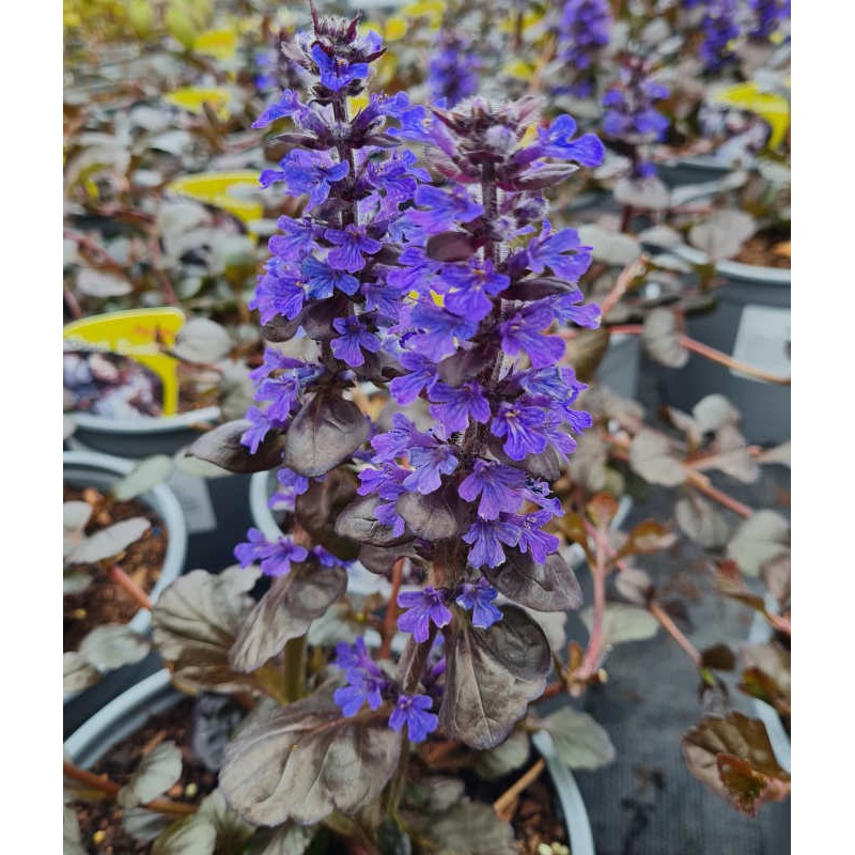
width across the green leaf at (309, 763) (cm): 2.9
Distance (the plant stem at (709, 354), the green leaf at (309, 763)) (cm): 25.4
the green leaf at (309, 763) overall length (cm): 4.5
